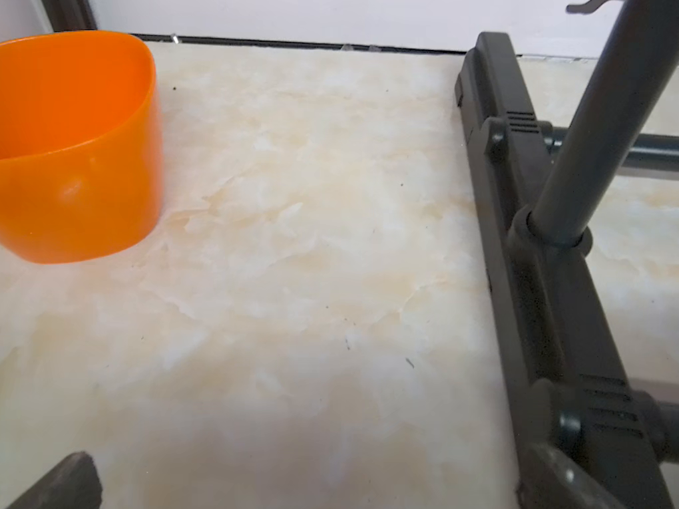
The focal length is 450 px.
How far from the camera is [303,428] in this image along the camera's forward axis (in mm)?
183

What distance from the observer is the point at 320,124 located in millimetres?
311

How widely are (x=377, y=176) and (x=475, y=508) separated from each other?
17.1 cm

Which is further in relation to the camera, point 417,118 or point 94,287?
point 417,118

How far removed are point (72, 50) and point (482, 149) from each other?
24.1 centimetres

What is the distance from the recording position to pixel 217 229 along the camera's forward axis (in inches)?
9.60

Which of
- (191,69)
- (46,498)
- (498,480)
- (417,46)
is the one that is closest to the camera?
(46,498)

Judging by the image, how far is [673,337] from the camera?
0.734 ft

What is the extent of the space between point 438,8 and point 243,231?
0.959 feet

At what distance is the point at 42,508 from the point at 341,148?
24.9cm

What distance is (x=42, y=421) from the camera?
0.576 ft

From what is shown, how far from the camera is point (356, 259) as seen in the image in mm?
237

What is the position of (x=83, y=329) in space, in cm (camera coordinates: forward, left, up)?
(20.1, 12.0, -3.2)

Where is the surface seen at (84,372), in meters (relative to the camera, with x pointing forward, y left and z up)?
(0.189, 0.112, -0.048)

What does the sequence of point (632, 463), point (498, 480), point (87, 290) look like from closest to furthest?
point (632, 463) < point (498, 480) < point (87, 290)

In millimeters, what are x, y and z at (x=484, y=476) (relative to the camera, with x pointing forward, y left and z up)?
(178, -54, -78)

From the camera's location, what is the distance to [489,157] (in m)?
0.257

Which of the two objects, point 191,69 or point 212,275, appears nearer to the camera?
point 212,275

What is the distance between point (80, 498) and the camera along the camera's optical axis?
0.292 ft

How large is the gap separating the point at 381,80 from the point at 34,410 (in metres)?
0.303

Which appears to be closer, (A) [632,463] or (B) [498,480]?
(A) [632,463]

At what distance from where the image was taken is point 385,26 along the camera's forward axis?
1.366 feet

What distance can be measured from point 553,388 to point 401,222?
0.389 feet
